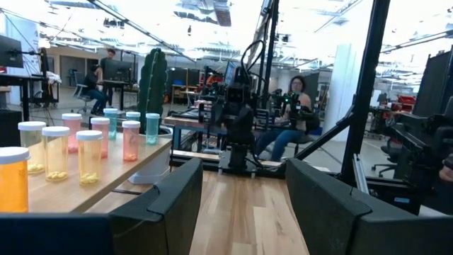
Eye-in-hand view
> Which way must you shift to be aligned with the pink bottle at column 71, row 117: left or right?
left
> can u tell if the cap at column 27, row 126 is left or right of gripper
left
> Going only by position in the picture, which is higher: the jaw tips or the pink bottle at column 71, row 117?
the pink bottle at column 71, row 117
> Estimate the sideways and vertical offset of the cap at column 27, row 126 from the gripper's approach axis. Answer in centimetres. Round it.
left by 25 / down by 3
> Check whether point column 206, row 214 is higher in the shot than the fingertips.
no
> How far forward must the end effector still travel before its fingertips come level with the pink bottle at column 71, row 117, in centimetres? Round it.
25
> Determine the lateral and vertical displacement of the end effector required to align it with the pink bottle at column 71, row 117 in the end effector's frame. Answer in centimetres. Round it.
left by 26 / down by 5
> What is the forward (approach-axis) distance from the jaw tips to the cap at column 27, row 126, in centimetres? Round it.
16
